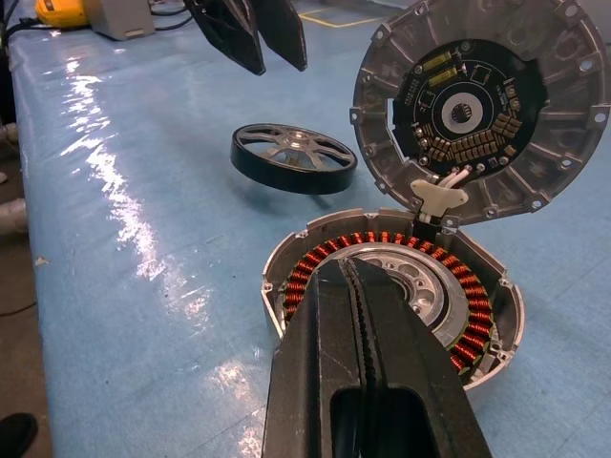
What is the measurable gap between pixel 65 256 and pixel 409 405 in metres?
0.225

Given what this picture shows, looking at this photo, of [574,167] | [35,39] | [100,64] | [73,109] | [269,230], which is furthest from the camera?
[35,39]

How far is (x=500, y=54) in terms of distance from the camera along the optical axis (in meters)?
0.138

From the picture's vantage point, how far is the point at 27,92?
47.2 centimetres

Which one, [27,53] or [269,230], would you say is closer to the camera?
[269,230]

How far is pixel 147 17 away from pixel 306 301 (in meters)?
0.778

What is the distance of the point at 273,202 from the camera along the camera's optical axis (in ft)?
0.851

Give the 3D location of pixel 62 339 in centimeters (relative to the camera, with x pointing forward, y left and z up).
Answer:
(17.4, 11.0, -5.0)

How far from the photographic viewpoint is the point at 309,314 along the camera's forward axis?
0.247ft

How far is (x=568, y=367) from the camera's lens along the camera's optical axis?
15.7 cm

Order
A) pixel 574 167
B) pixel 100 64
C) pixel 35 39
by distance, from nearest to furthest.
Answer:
pixel 574 167, pixel 100 64, pixel 35 39

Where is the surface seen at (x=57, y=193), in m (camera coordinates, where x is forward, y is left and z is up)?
(0.279, 0.180, 0.028)

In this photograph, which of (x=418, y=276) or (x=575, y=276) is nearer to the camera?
(x=418, y=276)

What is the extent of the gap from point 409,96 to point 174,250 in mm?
152

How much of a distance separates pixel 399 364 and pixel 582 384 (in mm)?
137

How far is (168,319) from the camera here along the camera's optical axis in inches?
7.16

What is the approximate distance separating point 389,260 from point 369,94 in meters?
0.074

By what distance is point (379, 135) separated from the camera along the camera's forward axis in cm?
17.3

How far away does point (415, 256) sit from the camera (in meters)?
0.164

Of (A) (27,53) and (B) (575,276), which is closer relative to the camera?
(B) (575,276)

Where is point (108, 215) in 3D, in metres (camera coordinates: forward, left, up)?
(0.253, 0.129, 0.010)

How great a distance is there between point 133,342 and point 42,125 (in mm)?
326

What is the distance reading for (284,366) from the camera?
6.5 centimetres
